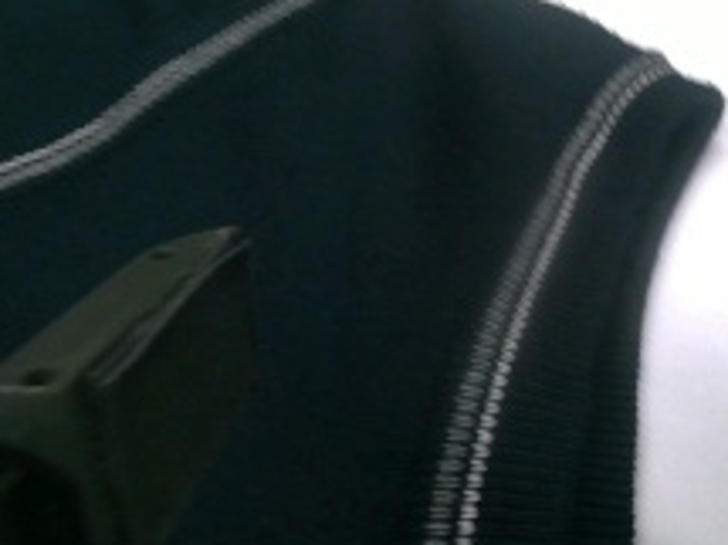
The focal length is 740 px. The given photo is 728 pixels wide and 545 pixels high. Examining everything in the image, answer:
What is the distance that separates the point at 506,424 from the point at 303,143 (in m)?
0.092

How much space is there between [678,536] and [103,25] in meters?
0.215

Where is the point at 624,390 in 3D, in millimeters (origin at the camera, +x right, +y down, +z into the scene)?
(53, 25, 145)

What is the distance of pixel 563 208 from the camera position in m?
0.166

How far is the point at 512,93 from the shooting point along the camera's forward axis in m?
0.189

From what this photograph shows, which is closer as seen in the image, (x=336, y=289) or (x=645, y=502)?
(x=645, y=502)

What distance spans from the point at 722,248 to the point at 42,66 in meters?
0.199

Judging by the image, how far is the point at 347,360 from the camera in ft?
0.530

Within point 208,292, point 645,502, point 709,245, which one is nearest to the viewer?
point 208,292

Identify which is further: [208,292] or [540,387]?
[540,387]

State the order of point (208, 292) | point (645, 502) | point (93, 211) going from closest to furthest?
point (208, 292)
point (645, 502)
point (93, 211)

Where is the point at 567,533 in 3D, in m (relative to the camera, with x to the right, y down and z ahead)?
(0.037, 0.047, 0.131)

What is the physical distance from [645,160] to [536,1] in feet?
0.223

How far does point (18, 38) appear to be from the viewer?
242mm

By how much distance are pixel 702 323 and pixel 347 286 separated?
7.9 centimetres

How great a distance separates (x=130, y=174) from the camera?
0.657 feet

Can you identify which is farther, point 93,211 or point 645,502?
point 93,211

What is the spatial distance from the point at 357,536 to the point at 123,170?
112mm

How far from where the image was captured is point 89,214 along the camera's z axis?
7.70 inches

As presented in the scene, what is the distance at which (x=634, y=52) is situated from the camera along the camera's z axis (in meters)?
0.190

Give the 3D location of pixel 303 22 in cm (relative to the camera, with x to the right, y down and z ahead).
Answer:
(-1.7, -7.3, 21.7)

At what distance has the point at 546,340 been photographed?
15.1cm

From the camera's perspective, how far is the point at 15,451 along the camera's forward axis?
0.232 feet
